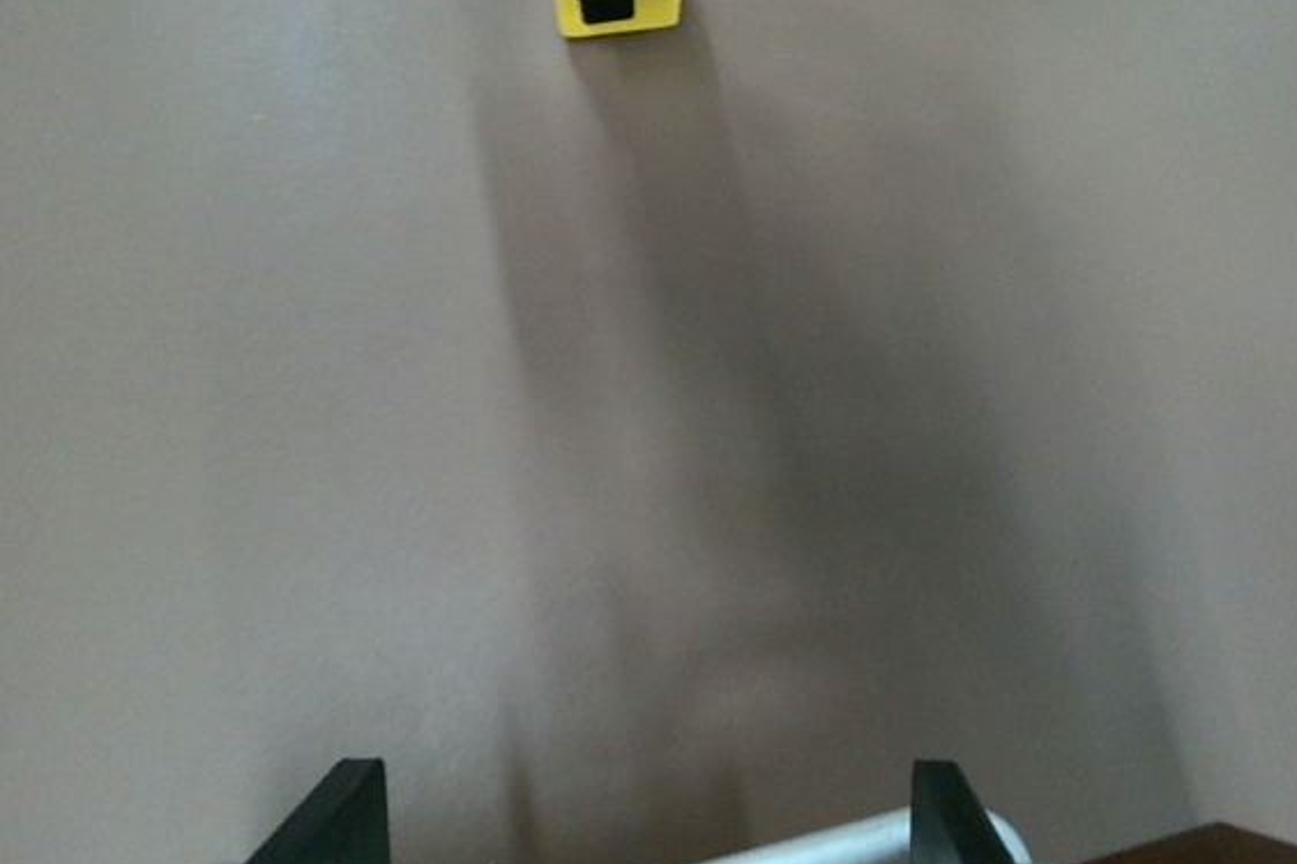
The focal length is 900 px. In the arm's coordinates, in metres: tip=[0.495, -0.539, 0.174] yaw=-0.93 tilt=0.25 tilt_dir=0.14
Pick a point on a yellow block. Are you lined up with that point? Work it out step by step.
Yellow block: at (657, 8)
Where the gripper would land: (625, 669)
Error right in the picture ≈ 0.015 m
Error up in the picture ≈ 0.267 m
Picture right, in the arm's axes = (cos(yaw), sin(yaw)) = (cos(-0.93), sin(-0.93)) = (0.598, -0.802)
Picture up, in the arm's axes = (-sin(yaw), cos(yaw)) = (0.802, 0.598)
Move = error right × picture right + error up × picture up = 0.015 × (0.598, -0.802) + 0.267 × (0.802, 0.598) = (0.223, 0.148) m
Target = tip + move = (0.495, -0.539) + (0.223, 0.148) = (0.718, -0.391) m
Distance to move = √(0.223² + 0.148²) = 0.268 m
Lined up (within 0.02 m)? 0.268 ≥ 0.02, so no
